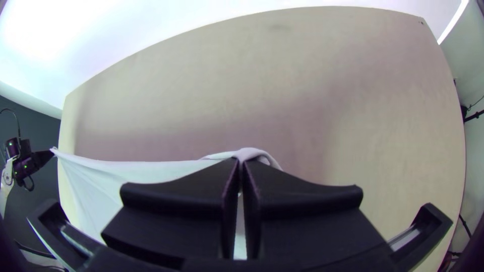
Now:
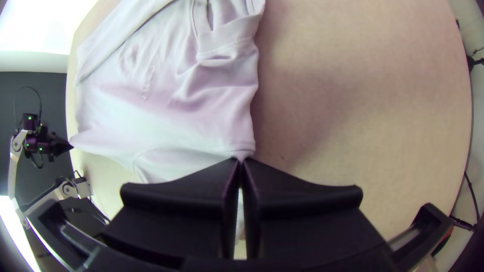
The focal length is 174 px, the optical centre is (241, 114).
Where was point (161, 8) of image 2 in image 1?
hidden
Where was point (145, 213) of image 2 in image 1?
on the gripper
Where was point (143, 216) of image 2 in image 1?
on the gripper
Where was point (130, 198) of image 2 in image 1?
on the gripper
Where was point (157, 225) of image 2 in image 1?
on the gripper
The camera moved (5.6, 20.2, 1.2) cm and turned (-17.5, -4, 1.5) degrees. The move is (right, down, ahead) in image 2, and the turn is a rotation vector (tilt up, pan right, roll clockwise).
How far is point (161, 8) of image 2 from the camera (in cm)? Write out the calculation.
In image 1: hidden, so can't triangulate
Depth ≈ 20.2 cm
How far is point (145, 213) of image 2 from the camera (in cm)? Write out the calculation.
In image 1: it moves with the camera, so can't triangulate
Depth ≈ 3.6 cm
